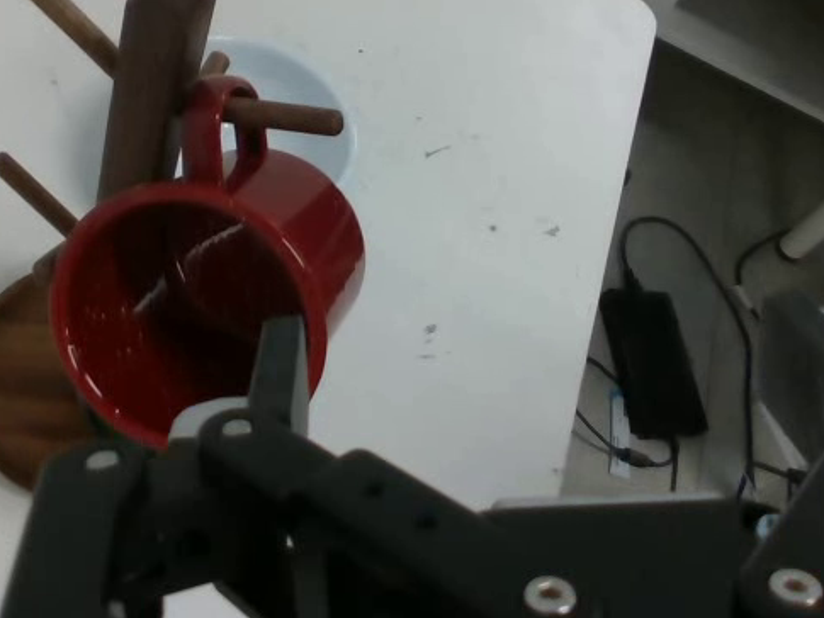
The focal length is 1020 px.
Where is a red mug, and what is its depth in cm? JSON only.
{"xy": [172, 274], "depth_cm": 42.6}
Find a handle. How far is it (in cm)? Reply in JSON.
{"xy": [206, 104], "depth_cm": 35.4}
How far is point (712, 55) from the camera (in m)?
1.42
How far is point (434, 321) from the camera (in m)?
0.67
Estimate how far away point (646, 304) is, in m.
1.40
